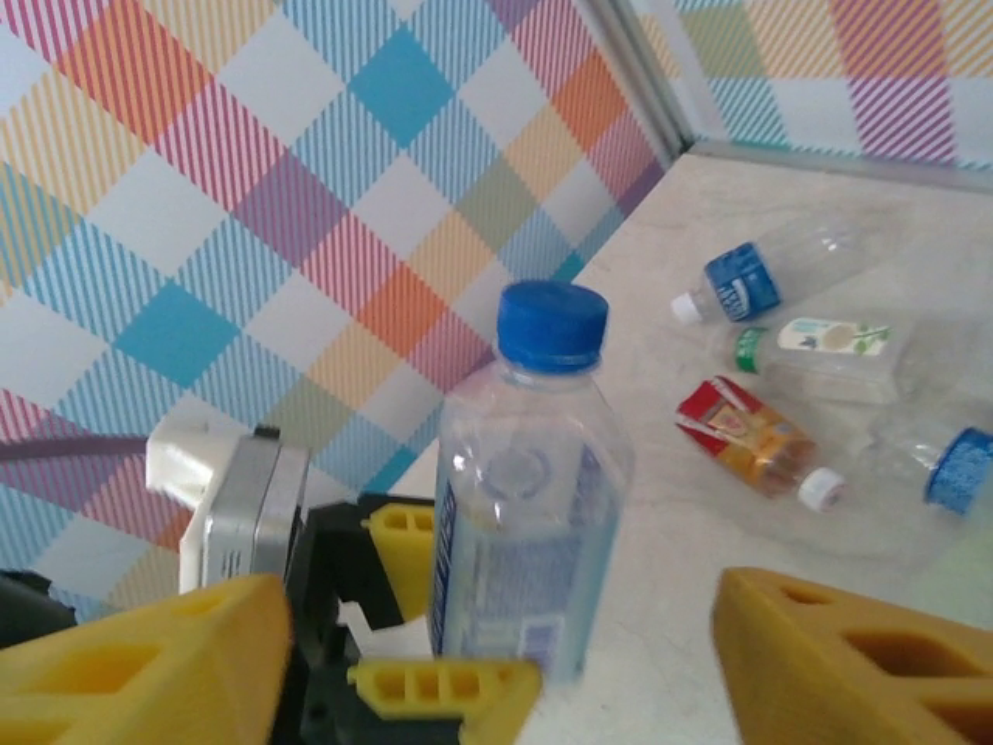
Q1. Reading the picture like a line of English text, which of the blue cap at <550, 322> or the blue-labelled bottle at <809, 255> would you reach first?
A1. The blue cap.

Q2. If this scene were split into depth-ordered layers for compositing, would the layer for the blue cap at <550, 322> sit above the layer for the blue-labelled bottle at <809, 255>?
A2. Yes.

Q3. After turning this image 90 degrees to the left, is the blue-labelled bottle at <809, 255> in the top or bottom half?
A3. Top.

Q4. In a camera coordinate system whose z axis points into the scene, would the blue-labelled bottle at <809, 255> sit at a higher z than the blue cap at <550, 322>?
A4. Yes.

